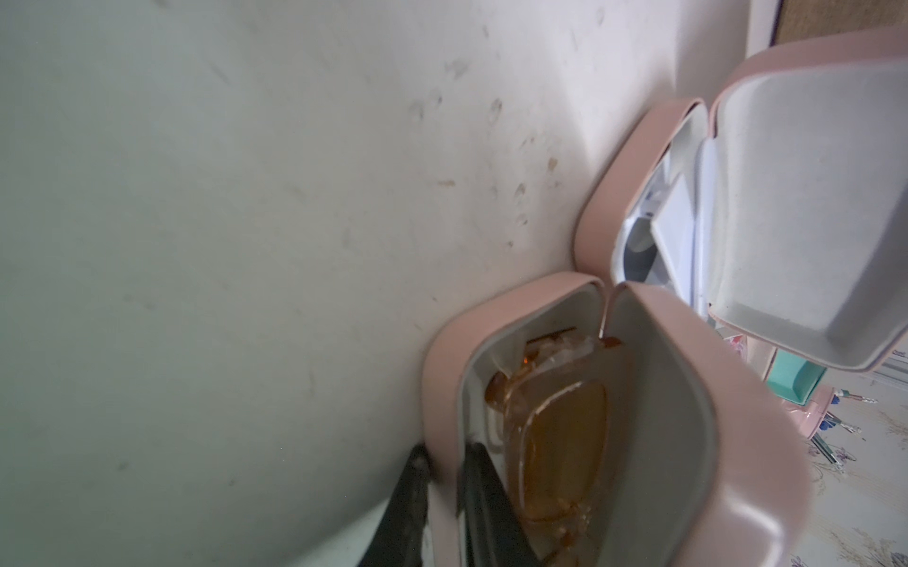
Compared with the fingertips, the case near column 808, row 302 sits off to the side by 17 centimetres to the right.
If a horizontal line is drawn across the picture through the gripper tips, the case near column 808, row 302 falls above it.
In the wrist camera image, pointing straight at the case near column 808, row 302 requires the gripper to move up.
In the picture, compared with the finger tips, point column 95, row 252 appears higher.
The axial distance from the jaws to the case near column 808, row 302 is 6 centimetres.
